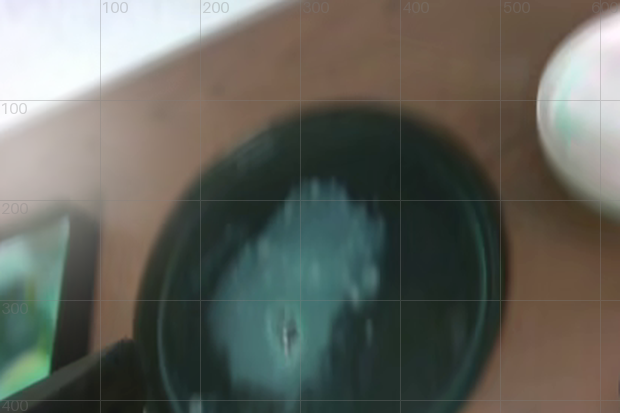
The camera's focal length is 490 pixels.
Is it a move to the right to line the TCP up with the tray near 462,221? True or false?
True.
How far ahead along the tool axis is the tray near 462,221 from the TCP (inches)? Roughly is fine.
12
